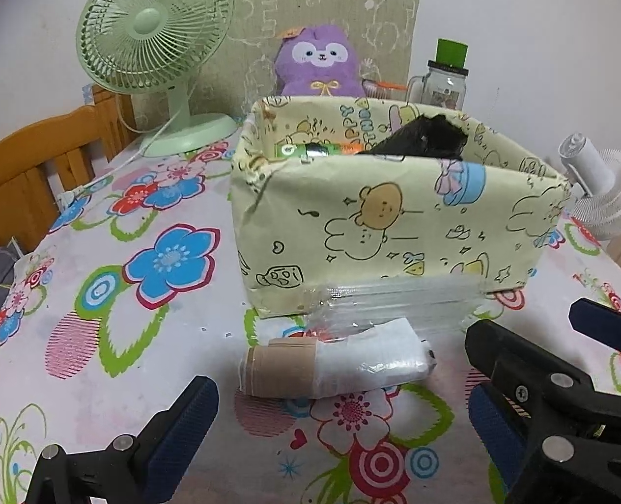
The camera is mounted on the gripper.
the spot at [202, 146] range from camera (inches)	16.5
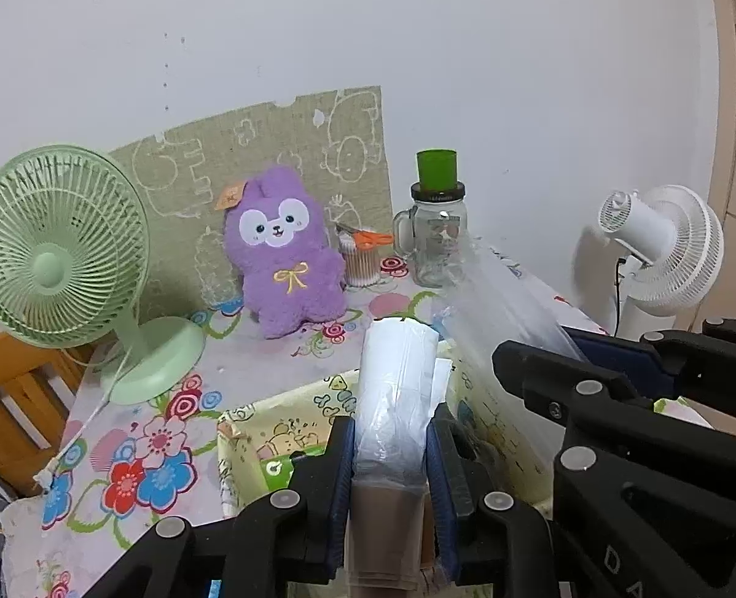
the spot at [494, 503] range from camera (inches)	2.8
